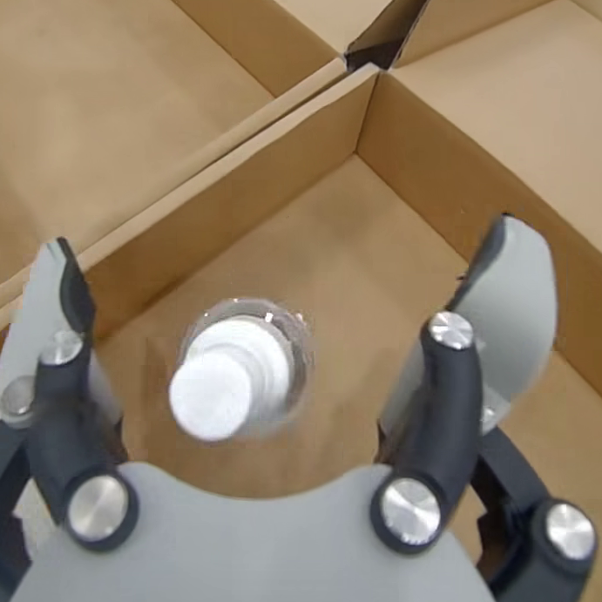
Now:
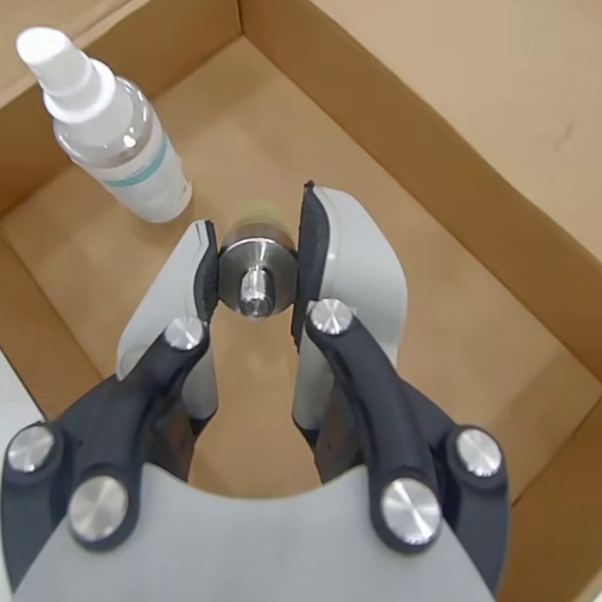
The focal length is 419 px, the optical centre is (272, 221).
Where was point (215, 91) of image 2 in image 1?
[328, 217]
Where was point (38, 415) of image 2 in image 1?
out of view
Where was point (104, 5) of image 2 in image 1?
[234, 132]
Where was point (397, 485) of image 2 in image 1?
on the gripper
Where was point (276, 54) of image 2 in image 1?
[399, 181]
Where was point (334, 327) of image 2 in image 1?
moved
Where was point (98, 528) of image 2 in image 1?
on the gripper
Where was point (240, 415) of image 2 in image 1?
out of view
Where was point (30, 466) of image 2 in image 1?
on the gripper
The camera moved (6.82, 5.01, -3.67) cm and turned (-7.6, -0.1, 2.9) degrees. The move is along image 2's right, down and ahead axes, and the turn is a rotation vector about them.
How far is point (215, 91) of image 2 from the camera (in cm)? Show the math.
Match in image 1: (328, 217)
Lens distortion: small
Without the rotation = (328, 217) rotated by (7.6, 0.1, -2.9) degrees = (328, 158)
Shift in x = 328 - 215 = 113 px
Pixels from centre = 328 - 272 = 56 px
Depth = (focal length · move right - pixels from centre · move ahead) / shift = (419 · 6.82 - 56 · (-3.67)) / 113 = (2857.58 - (-205.52)) / 113 = 3063.1 / 113 = 27.1 cm
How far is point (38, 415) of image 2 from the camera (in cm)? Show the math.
Match in image 1: out of view, so can't triangulate
Estimated depth ≈ 22.5 cm
